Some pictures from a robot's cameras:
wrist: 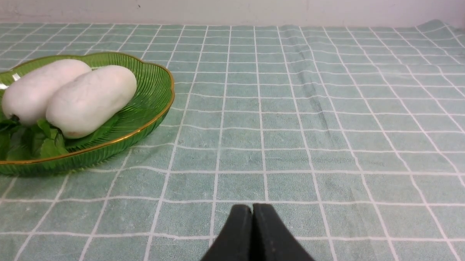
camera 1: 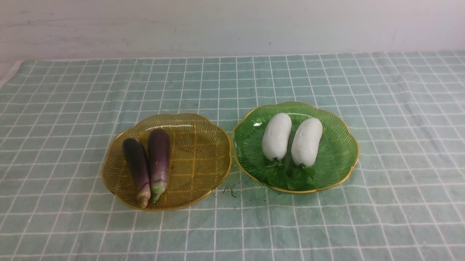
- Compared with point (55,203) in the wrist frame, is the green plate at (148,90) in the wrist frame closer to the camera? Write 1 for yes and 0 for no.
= 0
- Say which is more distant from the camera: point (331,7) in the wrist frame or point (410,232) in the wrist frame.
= point (331,7) in the wrist frame
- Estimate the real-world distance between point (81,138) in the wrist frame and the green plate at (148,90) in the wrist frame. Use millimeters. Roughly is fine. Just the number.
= 109
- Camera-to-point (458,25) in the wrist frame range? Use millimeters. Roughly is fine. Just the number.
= 741
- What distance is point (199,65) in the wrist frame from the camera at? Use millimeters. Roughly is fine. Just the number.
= 580
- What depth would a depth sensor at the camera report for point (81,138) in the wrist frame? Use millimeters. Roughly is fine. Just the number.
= 397
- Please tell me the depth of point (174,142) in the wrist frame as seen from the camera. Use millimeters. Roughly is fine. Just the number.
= 395
